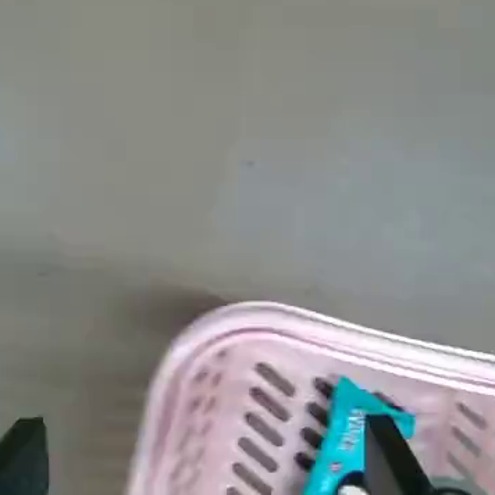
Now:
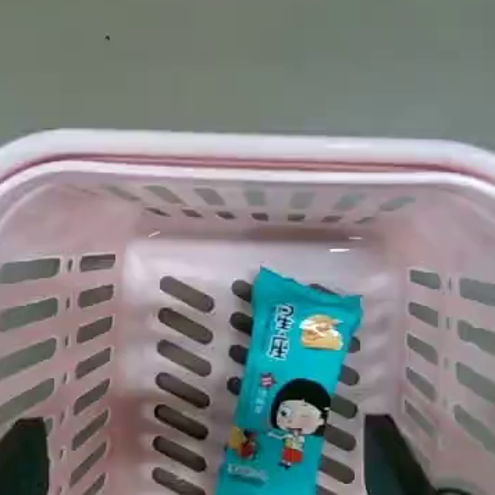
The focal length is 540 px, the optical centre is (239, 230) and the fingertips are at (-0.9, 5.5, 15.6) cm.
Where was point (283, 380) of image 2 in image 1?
[347, 469]
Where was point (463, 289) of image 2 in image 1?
out of view
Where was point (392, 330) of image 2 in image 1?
[434, 440]
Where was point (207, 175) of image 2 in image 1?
[349, 359]
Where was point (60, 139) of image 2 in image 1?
[265, 320]
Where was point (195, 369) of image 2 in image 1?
[271, 439]
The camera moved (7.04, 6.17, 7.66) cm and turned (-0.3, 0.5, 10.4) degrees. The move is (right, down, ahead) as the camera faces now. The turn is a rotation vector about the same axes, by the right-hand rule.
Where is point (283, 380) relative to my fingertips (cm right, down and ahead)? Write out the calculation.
Same point in image 1: (347, 469)
Lens distortion: small
Without the rotation = (347, 469) rotated by (0.3, -0.5, -10.4) degrees = (383, 442)
Parallax in x = 383 - 283 = 100 px
Pixels from centre = 383 - 239 = 144 px
Depth = (focal length × move right - pixels from centre × move ahead) / parallax = (540 × 7.04 - 144 × 7.66) / 100 = (3801.6 - 1103.04) / 100 = 2698.56 / 100 = 27.0 cm
Right of the camera = (x - centre x) × depth / focal length = (283 - 239) × 27.0 / 540 = 2.2 cm
Down from the camera = (y - centre y) × depth / focal length = (380 - 230) × 27.0 / 540 = 7.5 cm
Offset = (right, down, depth) - fingertips = (2.2, 7.5, 27.0) - (-0.9, 5.5, 15.6) = (3.1, 2.0, 11.4) cm
Between the fingers? no
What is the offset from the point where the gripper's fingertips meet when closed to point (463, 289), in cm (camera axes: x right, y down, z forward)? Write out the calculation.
Same point in image 1: out of view, so can't triangulate
Depth by eye ≈ 20.9 cm
Right of the camera = (x - centre x) × depth / focal length = (463 - 239) × 20.9 / 540 = 8.7 cm
Down from the camera = (y - centre y) × depth / focal length = (289 - 230) × 20.9 / 540 = 2.3 cm
Offset = (right, down, depth) - fingertips = (8.7, 2.3, 20.9) - (-0.9, 5.5, 15.6) = (9.6, -3.2, 5.3) cm
Between the fingers? no
